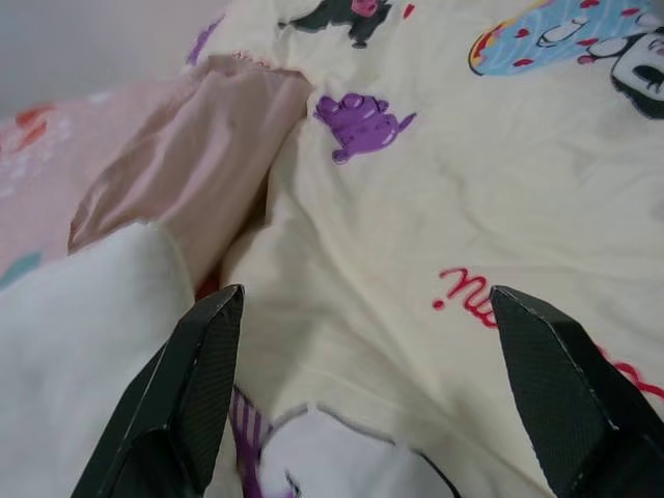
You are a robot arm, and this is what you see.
The actual distance between the spot at pixel <477, 273> and the spot at pixel <457, 366> is close to 6 cm.
When the spot at pixel <477, 273> and the spot at pixel <457, 366> are compared by distance to the camera, the closer is the spot at pixel <457, 366>.
Taking depth into account, the spot at pixel <20, 379> and the spot at pixel <402, 125> are 35 cm apart.
Relative to the spot at pixel <535, 346>, the spot at pixel <638, 181> is further back by 14 cm.
Relative to the camera, the spot at pixel <558, 103> sits at a depth of 30 cm.
The estimated distance from the spot at pixel <535, 346> to the spot at pixel <638, 181> is 20 cm.
From the look of it, the spot at pixel <20, 379> is 19 cm from the camera.
